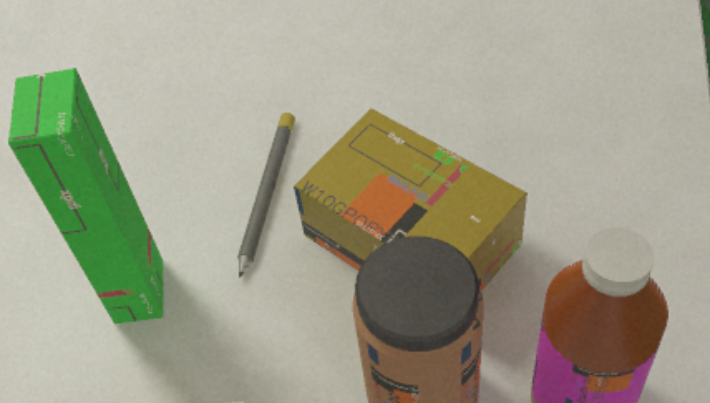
pixel <695, 211>/the jar at <420, 337> farther from lens	pixel <695, 211>
direct distance the box at <407, 198>–the jar at <420, 337> (mm)	157
depth to the marker at <266, 193> (mm)	699
farther of pixel <637, 355> and the box at <407, 198>	box at <407, 198>
Distance (pixel <637, 355>, the marker at <266, 193>) (mm)	297
straight-line distance pixel <198, 176> to pixel <420, 289> (mm)	281
camera-to-pixel <375, 236> distance (mm)	610
est. distance pixel <143, 233> to pixel <695, 211> (mm)	367
